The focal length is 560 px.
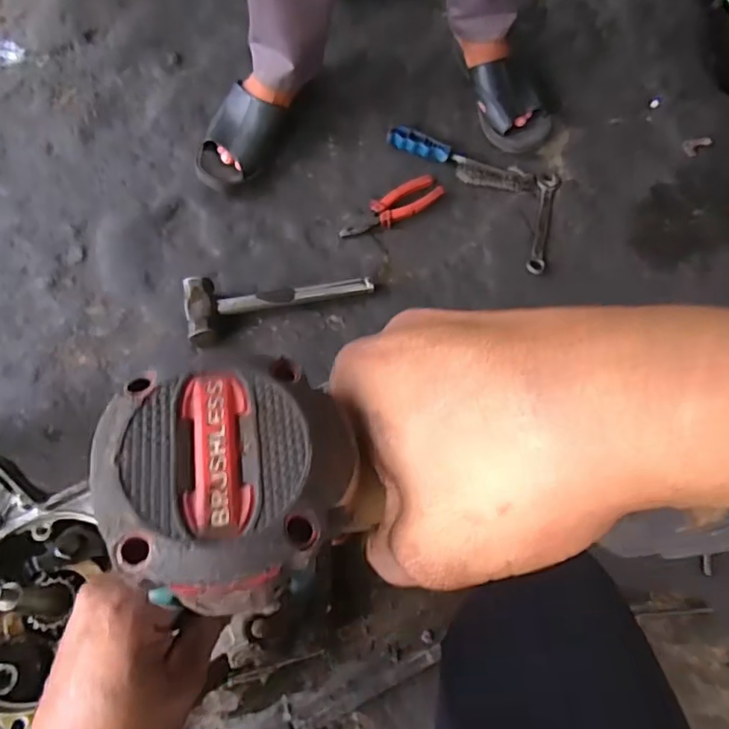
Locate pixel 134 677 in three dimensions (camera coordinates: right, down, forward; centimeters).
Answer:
(-10.1, 13.8, 24.6)

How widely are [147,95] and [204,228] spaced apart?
0.952ft

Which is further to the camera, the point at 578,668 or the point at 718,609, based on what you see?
the point at 718,609

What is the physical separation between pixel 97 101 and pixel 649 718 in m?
1.076

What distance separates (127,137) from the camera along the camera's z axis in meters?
0.902

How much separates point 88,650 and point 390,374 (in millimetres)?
199

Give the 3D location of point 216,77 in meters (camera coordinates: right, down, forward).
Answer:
(-0.256, -0.494, 0.950)

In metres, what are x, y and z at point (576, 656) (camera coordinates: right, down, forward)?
(0.149, 0.205, 0.396)

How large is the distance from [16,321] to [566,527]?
0.866 metres

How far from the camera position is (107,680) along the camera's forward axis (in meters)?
0.242

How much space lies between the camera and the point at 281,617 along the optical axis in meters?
0.450

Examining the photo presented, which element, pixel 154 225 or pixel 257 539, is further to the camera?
pixel 154 225

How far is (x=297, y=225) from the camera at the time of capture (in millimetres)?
864

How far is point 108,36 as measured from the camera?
38.13 inches

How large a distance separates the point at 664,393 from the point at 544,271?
0.744 m

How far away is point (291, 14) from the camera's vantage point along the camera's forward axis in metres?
0.742

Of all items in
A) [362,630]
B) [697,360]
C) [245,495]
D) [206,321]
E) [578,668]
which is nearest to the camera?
[697,360]

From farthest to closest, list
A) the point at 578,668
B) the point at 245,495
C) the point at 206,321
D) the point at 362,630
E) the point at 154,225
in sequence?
the point at 154,225 > the point at 206,321 > the point at 362,630 > the point at 578,668 > the point at 245,495

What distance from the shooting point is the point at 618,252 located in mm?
840

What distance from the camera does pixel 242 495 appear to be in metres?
0.135

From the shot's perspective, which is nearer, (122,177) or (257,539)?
(257,539)

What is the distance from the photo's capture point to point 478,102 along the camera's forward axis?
2.991ft
